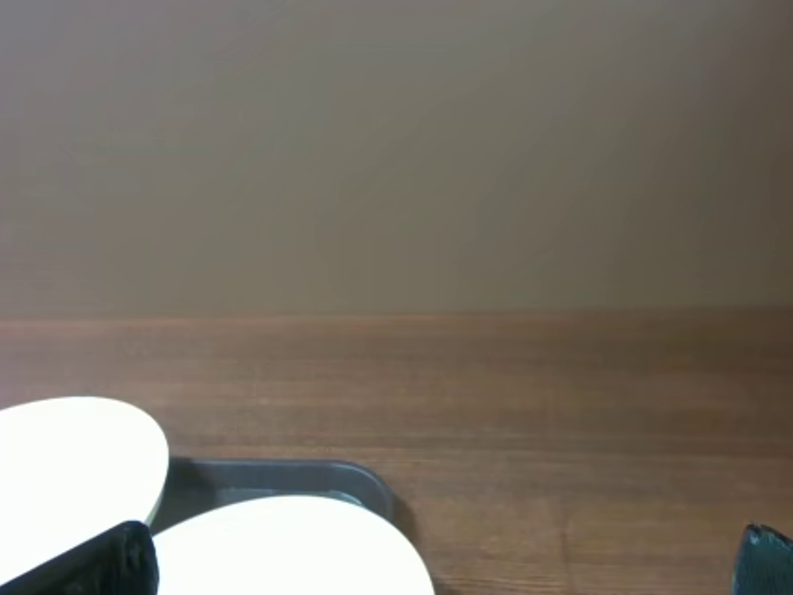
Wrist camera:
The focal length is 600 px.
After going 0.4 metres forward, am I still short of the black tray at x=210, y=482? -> Nope
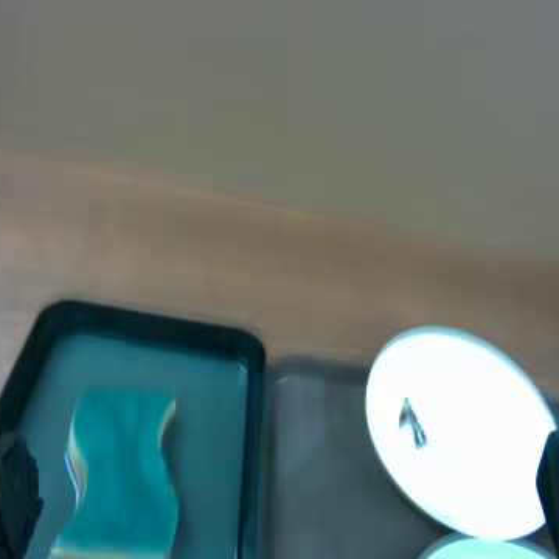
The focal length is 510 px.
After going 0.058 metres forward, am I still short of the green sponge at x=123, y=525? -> Yep
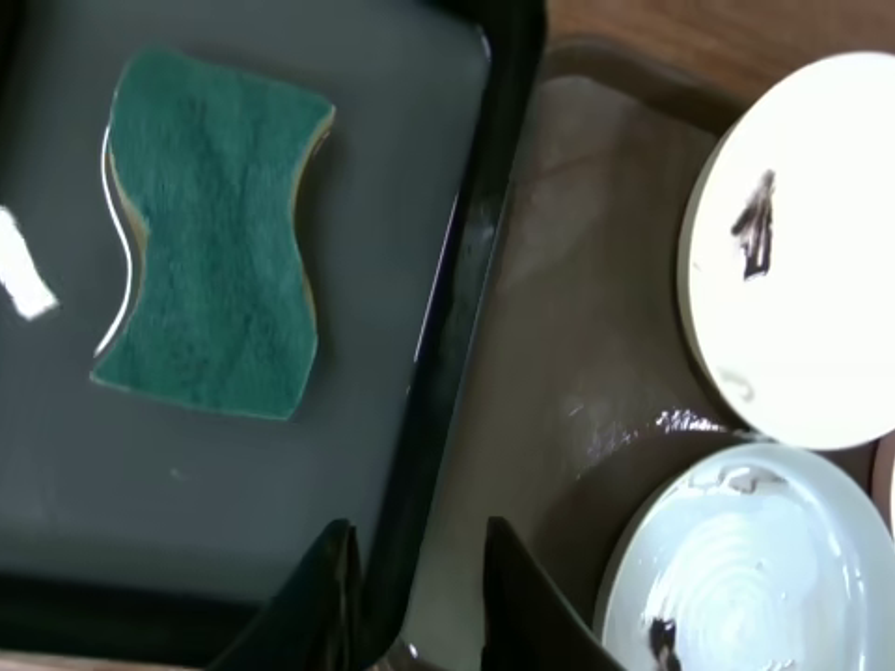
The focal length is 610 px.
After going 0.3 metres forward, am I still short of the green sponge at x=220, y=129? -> Nope
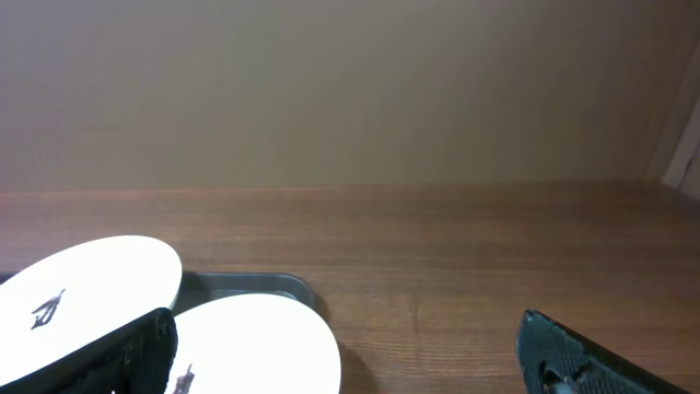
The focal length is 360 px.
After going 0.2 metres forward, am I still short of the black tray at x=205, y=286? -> Yep
